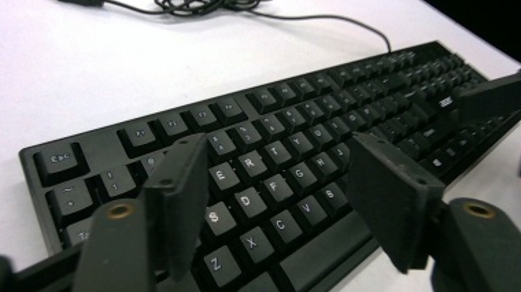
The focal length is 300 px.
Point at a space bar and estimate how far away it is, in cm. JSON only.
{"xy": [311, 261], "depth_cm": 14.4}
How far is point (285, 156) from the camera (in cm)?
17.6
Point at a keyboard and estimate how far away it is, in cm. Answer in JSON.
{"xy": [285, 240], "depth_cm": 14.5}
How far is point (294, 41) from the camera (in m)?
0.308
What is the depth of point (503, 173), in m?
0.265
